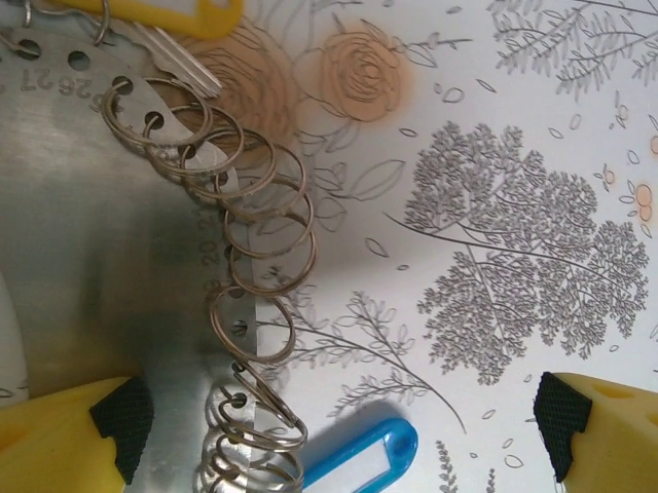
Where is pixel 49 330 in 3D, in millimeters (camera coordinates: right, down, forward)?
(-63, 19, 89)

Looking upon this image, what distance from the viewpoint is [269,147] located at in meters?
0.11

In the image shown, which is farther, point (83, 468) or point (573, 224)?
point (573, 224)

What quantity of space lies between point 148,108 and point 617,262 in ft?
0.60

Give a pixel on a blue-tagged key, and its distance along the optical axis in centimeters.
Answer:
(360, 458), 12.0 centimeters

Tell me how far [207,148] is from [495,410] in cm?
12.9

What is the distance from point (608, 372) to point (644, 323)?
0.03 metres

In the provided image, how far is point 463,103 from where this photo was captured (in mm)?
132

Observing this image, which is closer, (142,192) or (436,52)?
(142,192)

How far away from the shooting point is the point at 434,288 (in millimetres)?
130

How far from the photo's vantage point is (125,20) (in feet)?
0.30

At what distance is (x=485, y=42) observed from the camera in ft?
0.45

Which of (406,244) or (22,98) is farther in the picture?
(406,244)

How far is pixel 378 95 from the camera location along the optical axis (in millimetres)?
120

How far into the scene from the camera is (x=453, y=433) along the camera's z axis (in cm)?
13.5

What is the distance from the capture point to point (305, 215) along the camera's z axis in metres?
0.11

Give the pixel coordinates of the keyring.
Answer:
(215, 323)

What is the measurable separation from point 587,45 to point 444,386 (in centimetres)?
14.3

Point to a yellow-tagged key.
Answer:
(185, 14)

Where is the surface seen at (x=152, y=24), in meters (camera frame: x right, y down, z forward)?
(-0.043, -0.053, 0.095)
